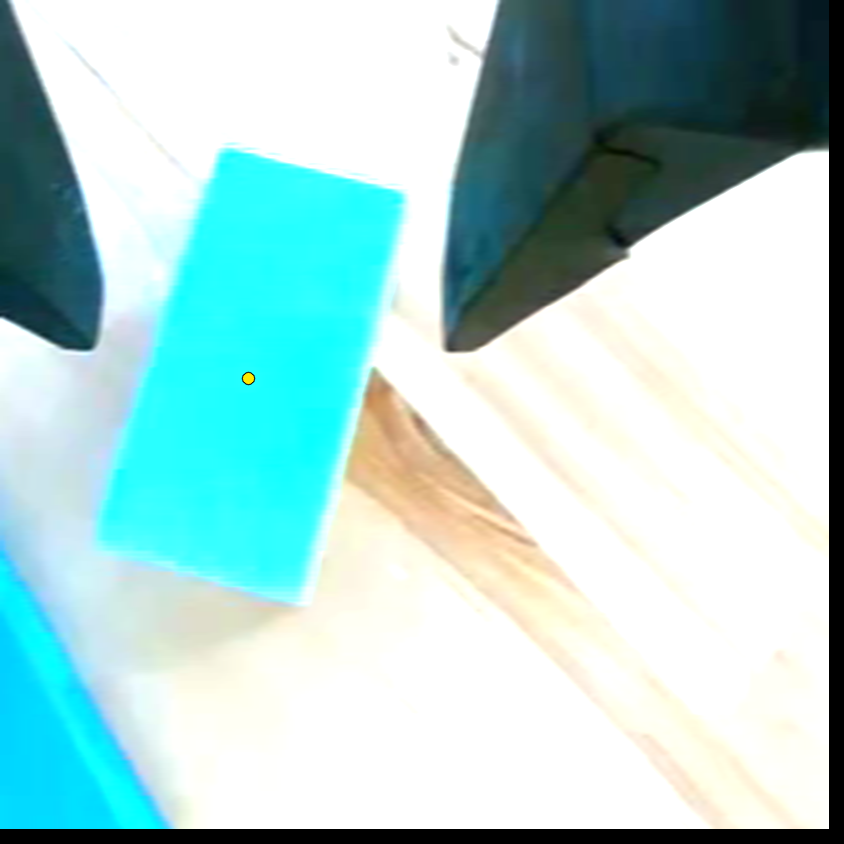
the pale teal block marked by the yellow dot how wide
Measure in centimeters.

2.9

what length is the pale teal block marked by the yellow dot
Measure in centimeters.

5.8

